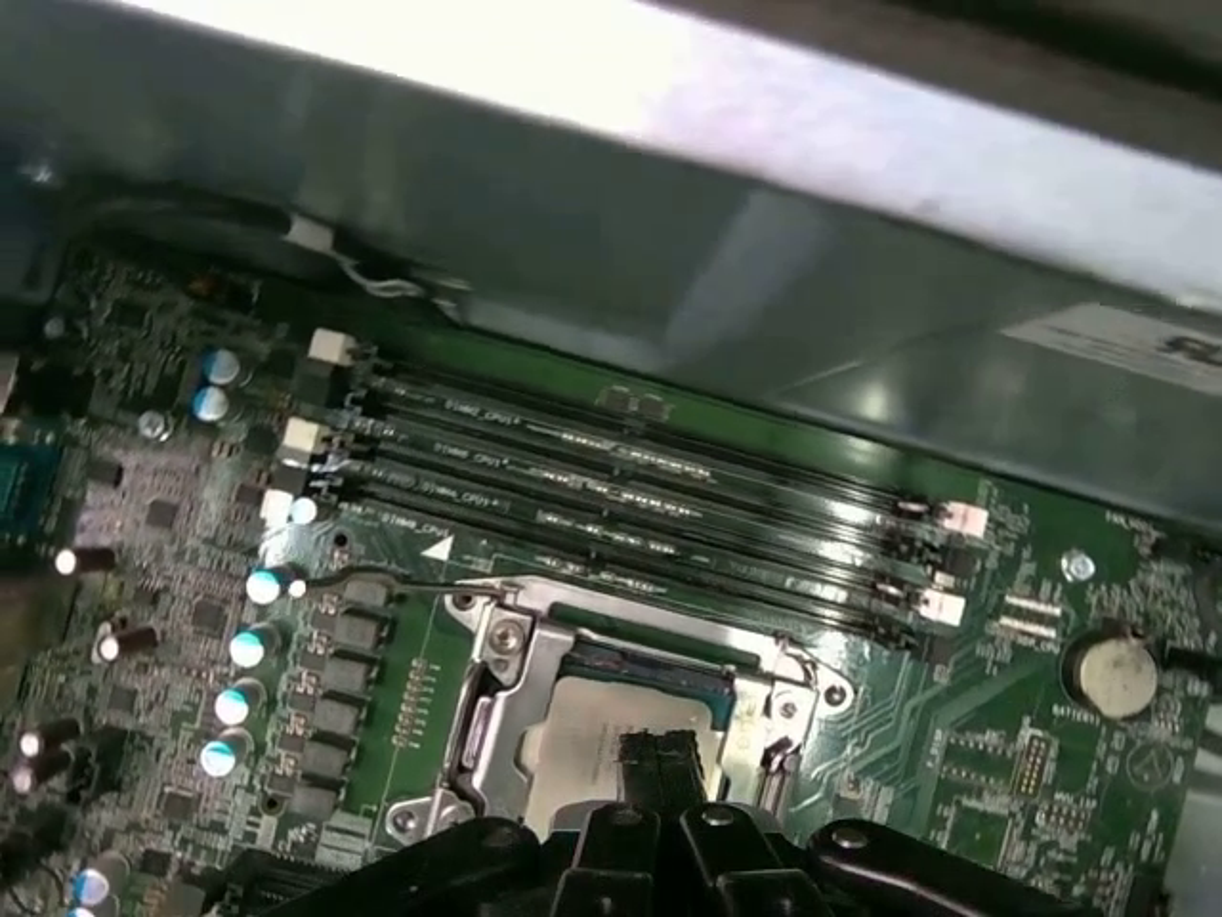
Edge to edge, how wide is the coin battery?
22 mm
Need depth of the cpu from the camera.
176 mm
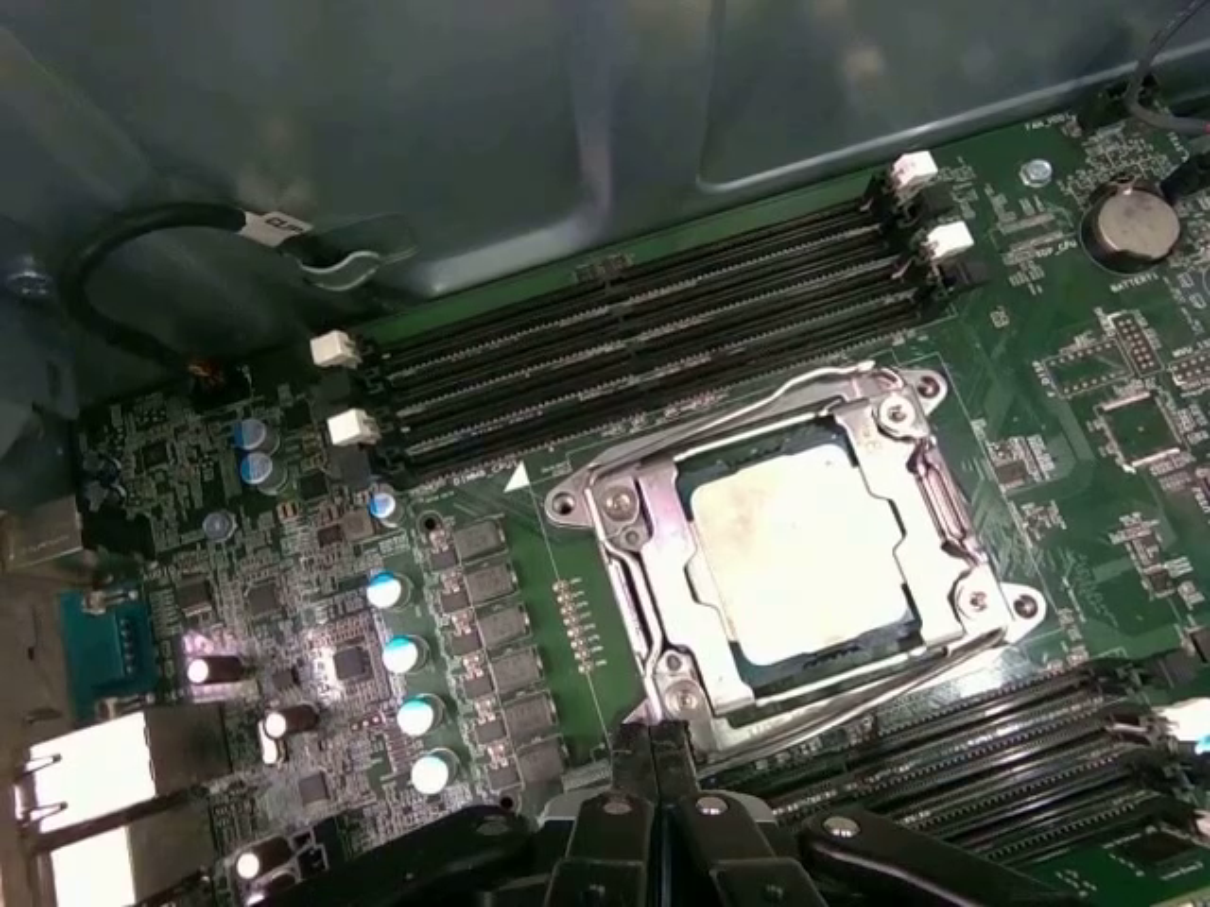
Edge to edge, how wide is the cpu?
44 mm
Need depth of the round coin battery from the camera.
188 mm
